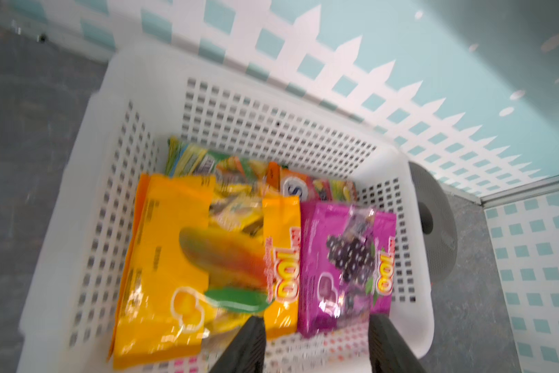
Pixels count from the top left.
quick one: does the magenta bag located at column 348, row 235 move right or left to get to the white perforated basket located at column 165, row 93?
left
Direction in the image for moving the white perforated basket located at column 165, row 93 to the magenta bag located at column 348, row 235? Answer up or down.
down
Is 10 inches forward too short, in the sense that the gripper's fingertips would stop short of the white perforated basket located at column 165, row 93?
no
